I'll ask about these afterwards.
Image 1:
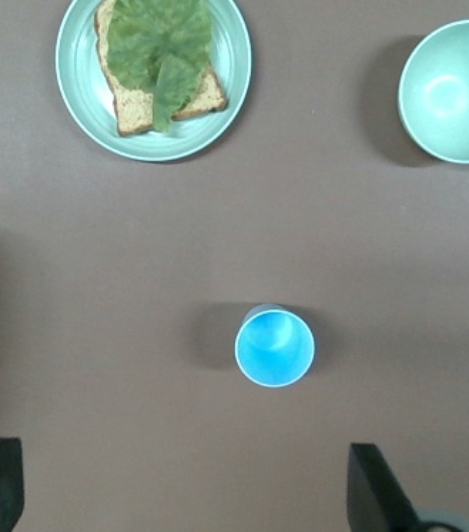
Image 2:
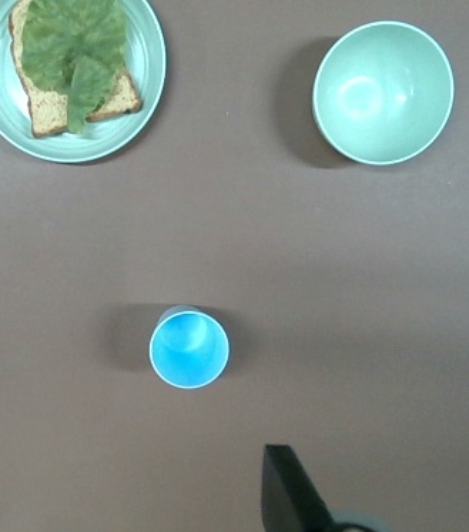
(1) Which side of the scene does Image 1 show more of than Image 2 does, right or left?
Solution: left
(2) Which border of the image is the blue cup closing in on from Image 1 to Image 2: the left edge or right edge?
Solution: left edge
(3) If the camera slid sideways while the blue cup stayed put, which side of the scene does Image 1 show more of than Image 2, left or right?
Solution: left
